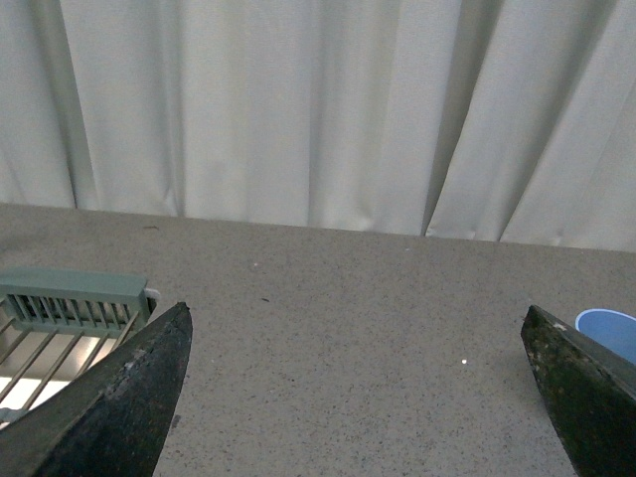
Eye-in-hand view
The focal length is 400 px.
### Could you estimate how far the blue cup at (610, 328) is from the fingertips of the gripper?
40.5 centimetres

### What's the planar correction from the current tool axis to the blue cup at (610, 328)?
right by 28.0 centimetres / down by 19.9 centimetres

